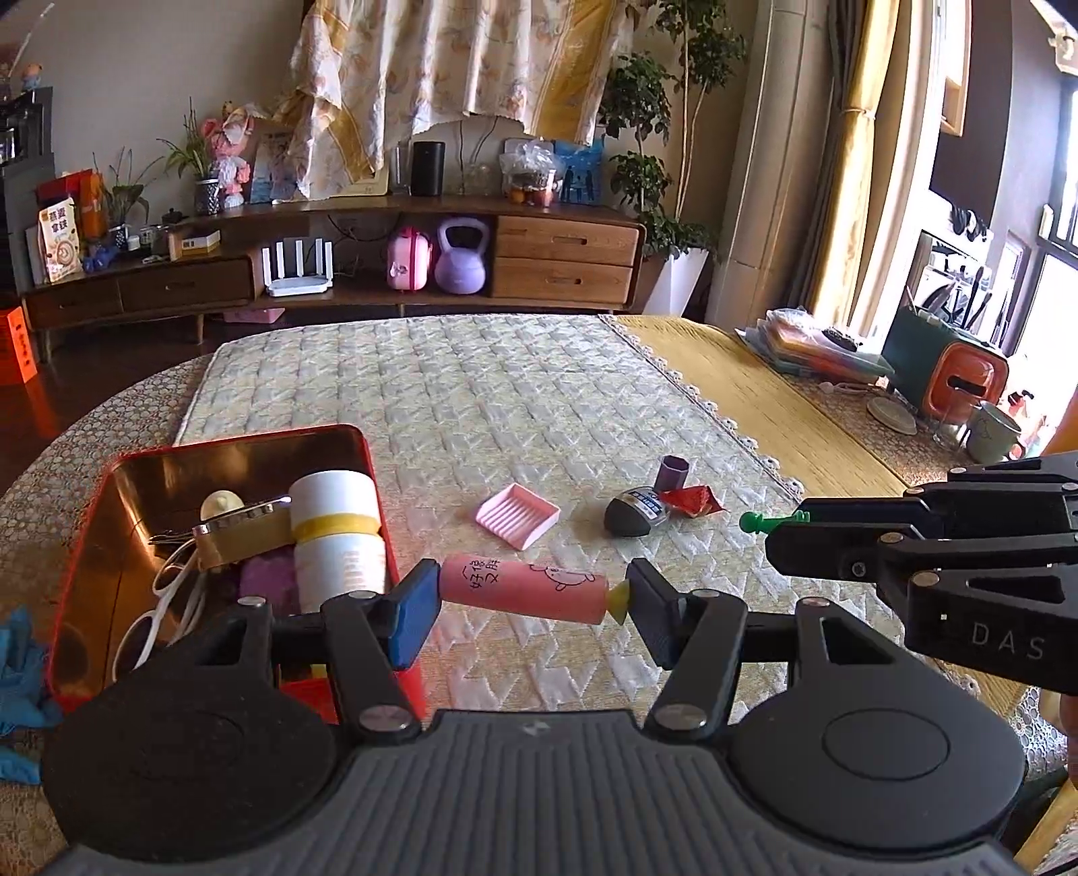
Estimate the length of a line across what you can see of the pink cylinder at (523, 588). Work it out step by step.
Physical size: about 1.5 cm
Endpoints: (519, 613), (527, 564)
Apparent size = sqrt((527 - 519)^2 + (613 - 564)^2) = 50 px
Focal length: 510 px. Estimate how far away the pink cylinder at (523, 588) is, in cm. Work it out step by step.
Distance from the camera = focal length * physical size / apparent size = 510 * 1.5 / 50 = 15.3 cm
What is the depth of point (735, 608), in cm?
9.3
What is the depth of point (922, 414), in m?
0.58
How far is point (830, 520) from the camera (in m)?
0.15
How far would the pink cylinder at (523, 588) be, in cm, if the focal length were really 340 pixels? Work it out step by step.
Distance from the camera = focal length * physical size / apparent size = 340 * 1.5 / 50 = 10.2 cm
